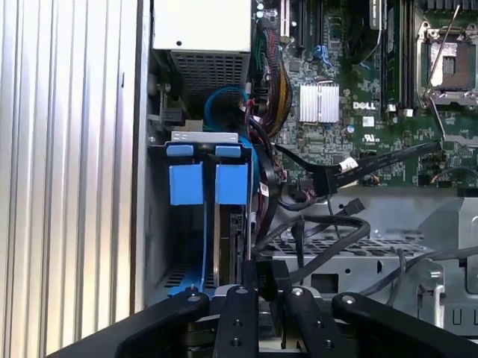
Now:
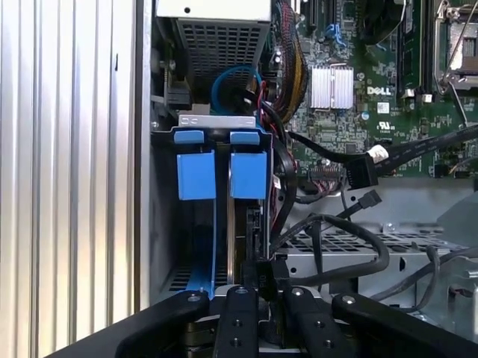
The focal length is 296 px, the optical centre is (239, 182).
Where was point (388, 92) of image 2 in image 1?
[372, 107]
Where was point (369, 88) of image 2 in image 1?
[354, 103]
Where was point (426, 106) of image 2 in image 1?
[408, 120]
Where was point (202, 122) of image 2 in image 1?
[192, 138]
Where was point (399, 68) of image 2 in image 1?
[382, 84]
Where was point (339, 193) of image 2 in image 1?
[326, 201]
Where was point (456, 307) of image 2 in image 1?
[423, 305]
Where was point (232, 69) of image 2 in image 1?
[223, 89]
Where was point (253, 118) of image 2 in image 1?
[236, 134]
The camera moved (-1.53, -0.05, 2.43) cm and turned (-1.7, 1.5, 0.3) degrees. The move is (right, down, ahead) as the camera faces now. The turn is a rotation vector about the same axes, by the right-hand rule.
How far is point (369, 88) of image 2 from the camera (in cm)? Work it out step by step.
Match in image 1: (354, 103)
Lens distortion: small
With the camera's turn undone = (354, 103) rotated by (1.7, -1.5, -0.3) degrees = (346, 94)
Shift in x = 346 - 369 = -23 px
Pixels from centre = 346 - 239 = 107 px
Depth = (focal length * move right - pixels from centre * move ahead) / shift = (296 * (-1.53) - 107 * 2.43) / (-23) = (-452.88 - 260.01) / (-23) = -712.89 / (-23) = 31.0 cm
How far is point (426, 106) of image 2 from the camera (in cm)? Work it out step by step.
Match in image 1: (408, 120)
Lens distortion: small
With the camera's turn undone = (408, 120) rotated by (1.7, -1.5, -0.3) degrees = (399, 111)
Shift in x = 399 - 426 = -27 px
Pixels from centre = 399 - 239 = 160 px
Depth = (focal length * move right - pixels from centre * move ahead) / shift = (296 * (-1.53) - 160 * 2.43) / (-27) = (-452.88 - 388.8) / (-27) = -841.68 / (-27) = 31.2 cm
